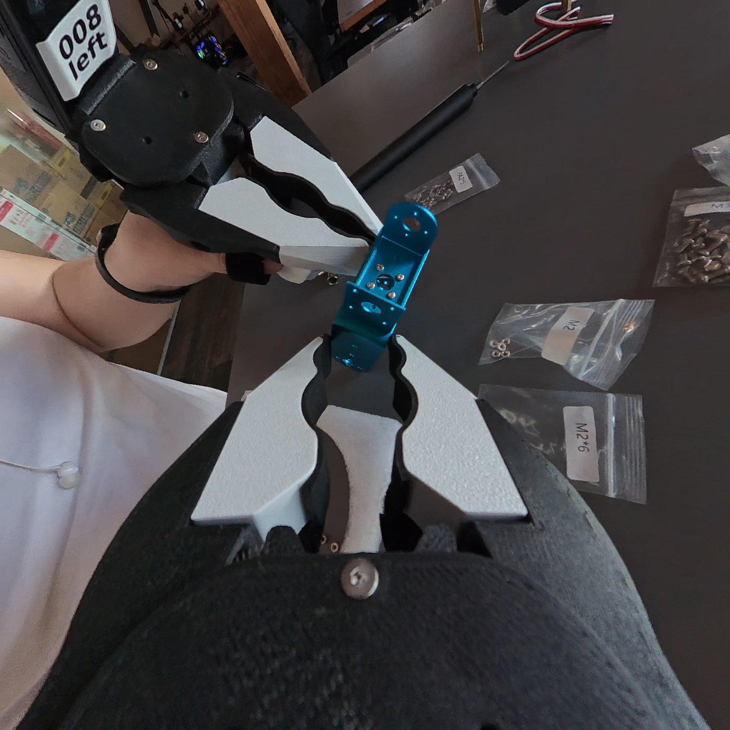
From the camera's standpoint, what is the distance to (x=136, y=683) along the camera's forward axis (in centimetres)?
4.0

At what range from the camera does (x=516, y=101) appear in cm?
23.5

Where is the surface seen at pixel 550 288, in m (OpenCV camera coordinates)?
(0.097, -0.040, 0.160)

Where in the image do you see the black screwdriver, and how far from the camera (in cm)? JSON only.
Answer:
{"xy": [414, 134], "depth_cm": 25.4}

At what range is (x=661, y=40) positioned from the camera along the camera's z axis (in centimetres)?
19.7

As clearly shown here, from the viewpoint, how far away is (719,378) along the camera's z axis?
0.378 feet

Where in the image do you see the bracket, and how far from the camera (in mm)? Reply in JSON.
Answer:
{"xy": [385, 272], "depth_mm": 133}

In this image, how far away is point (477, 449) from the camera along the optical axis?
78mm

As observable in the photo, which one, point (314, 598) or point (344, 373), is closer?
point (314, 598)

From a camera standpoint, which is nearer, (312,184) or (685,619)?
(685,619)

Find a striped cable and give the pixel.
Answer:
[565, 27]

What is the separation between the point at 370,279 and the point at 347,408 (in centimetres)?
8.2

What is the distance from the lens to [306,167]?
15.6cm

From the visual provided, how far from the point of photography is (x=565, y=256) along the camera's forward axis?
16.3cm

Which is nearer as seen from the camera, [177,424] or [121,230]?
[121,230]

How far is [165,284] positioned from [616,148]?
0.299 meters

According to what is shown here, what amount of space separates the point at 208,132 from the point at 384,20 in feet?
8.006

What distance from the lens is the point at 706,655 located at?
0.090m

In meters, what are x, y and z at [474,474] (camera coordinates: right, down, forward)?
(0.025, 0.026, 0.071)

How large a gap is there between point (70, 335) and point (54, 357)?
2.54 inches
